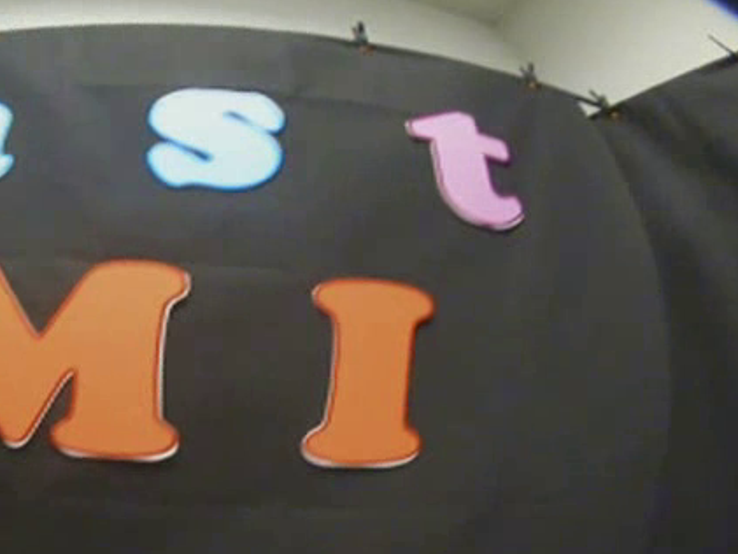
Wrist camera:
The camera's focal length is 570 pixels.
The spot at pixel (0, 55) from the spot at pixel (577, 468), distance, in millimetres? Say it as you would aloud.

One thousand one hundred fourteen millimetres.

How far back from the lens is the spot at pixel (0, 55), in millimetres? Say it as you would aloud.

Six hundred ninety-nine millimetres.

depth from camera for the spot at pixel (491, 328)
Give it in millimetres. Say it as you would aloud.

Eight hundred four millimetres.

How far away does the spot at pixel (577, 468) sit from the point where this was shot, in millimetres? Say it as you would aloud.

Eight hundred eight millimetres.

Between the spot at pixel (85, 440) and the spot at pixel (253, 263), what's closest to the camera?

The spot at pixel (85, 440).

